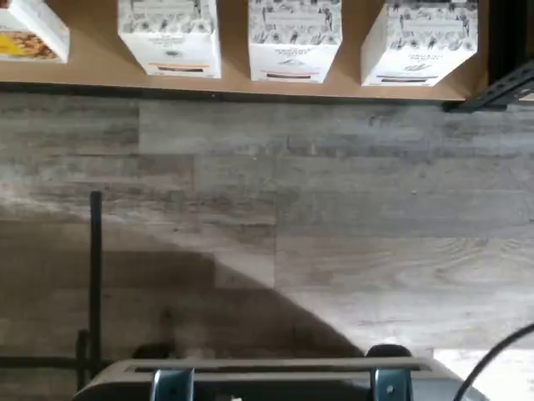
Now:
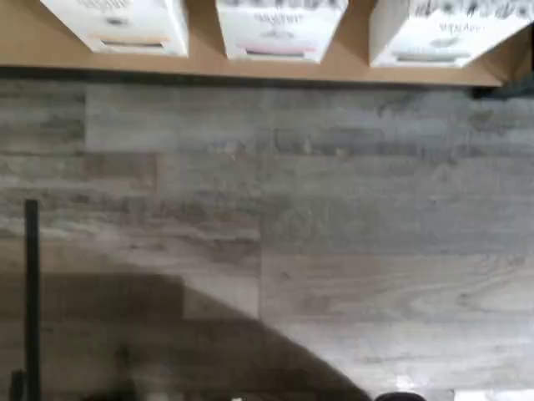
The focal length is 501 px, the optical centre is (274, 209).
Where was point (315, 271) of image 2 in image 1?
[320, 250]
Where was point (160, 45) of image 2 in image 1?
[201, 70]
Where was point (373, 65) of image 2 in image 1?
[364, 85]
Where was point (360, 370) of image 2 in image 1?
[356, 331]
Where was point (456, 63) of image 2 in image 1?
[427, 83]
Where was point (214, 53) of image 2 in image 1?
[241, 76]
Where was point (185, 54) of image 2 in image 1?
[219, 77]
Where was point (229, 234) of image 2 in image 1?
[250, 219]
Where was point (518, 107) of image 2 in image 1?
[482, 118]
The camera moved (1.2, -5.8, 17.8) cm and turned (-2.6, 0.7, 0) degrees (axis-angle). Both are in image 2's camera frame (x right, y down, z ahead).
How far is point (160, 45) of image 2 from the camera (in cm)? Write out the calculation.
Match in image 1: (201, 70)
Lens distortion: small
Corrected for the turn = (201, 70) rotated by (2.6, -0.7, 0) degrees = (194, 45)
Shift in x = 194 − 160 = 34 px
Pixels from centre = 194 − 274 = -80 px
Depth = (focal length × move right − pixels from centre × move ahead) / shift = (501 × 1.2 − (-80) × 17.8) / 34 = (601.2 − (-1424)) / 34 = 2025.2 / 34 = 59.6 cm
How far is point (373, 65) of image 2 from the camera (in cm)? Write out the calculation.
Match in image 1: (364, 85)
Lens distortion: small
Corrected for the turn = (364, 85) rotated by (2.6, -0.7, 0) degrees = (359, 61)
Shift in x = 359 − 373 = -14 px
Pixels from centre = 359 − 274 = 85 px
Depth = (focal length × move right − pixels from centre × move ahead) / shift = (501 × 1.2 − 85 × 17.8) / (-14) = (601.2 − 1513) / (-14) = -911.8 / (-14) = 65.1 cm
